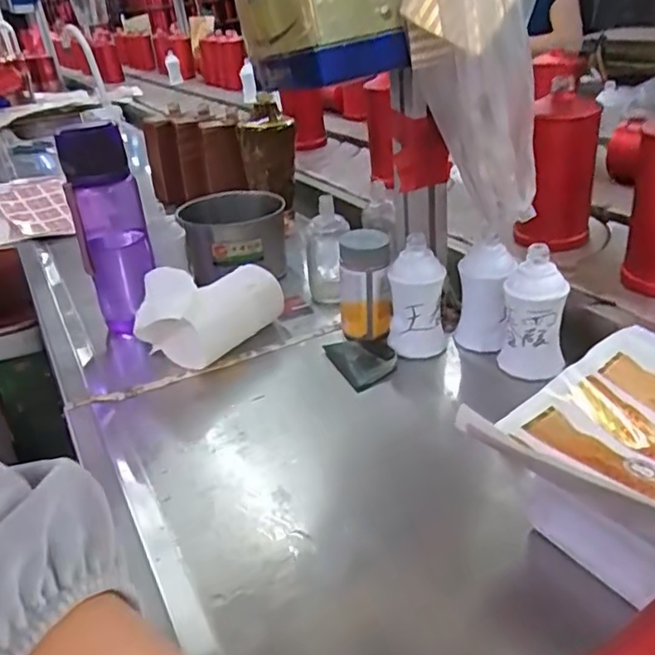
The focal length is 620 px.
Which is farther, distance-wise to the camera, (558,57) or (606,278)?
(558,57)

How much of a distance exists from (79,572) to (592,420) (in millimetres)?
330

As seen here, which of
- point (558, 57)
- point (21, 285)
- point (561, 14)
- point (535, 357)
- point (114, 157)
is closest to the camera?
point (535, 357)

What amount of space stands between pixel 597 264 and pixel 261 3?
0.455m

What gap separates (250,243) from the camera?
75.4cm

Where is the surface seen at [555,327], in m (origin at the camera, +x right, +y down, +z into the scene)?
(0.202, 0.000, 0.548)

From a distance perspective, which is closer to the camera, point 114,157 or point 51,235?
point 114,157

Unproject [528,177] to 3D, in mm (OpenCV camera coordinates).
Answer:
(161, -120, 493)

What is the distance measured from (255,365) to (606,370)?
335 mm

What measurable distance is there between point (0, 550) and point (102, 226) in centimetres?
55.6

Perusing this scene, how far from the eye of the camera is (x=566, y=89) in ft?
2.287

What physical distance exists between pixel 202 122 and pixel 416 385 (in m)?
0.627

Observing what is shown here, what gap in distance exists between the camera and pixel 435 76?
53.4 centimetres

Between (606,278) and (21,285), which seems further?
(21,285)

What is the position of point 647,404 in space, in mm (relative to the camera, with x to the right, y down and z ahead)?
(225, 54, 434)

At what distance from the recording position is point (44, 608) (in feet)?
0.705

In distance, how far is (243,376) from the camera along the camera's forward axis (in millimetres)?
623

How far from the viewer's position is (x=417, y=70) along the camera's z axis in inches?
20.80

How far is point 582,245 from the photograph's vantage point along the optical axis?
29.22 inches

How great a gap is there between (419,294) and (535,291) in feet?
0.353

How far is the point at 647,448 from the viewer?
0.401m

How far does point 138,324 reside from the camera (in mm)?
604

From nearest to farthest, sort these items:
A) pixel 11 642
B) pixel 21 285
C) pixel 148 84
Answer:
pixel 11 642 < pixel 21 285 < pixel 148 84
